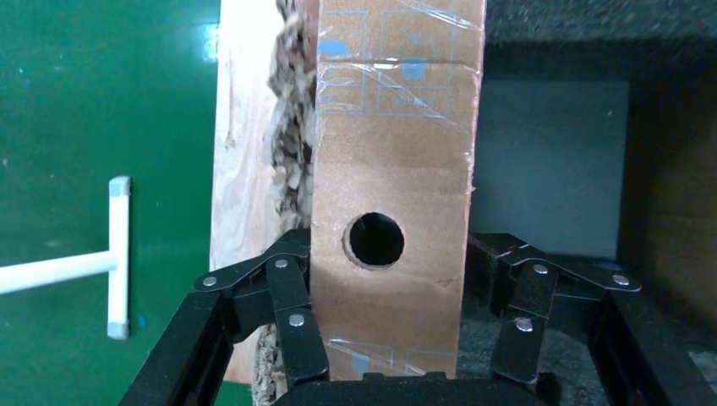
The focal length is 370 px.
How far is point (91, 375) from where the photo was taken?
1.547ft

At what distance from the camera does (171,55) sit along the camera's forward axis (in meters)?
0.387

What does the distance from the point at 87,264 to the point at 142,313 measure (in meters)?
0.085

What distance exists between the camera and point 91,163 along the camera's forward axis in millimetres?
429

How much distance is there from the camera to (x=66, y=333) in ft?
1.550

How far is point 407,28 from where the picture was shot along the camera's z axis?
0.116 m

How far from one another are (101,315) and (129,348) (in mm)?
55

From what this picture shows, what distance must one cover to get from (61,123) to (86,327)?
254 mm

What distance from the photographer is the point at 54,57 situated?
0.422m

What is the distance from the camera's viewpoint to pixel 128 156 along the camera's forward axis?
0.415 metres

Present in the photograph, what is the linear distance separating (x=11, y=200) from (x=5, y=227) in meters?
0.040

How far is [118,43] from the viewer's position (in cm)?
40.0

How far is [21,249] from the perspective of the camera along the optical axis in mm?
470

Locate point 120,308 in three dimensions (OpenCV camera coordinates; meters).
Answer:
(-0.286, 0.121, 0.437)

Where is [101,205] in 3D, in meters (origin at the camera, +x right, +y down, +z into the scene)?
(-0.307, -0.003, 0.433)

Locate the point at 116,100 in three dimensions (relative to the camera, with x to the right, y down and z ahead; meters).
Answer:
(-0.273, -0.121, 0.410)

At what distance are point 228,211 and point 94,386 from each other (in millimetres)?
322

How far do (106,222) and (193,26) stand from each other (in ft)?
0.819
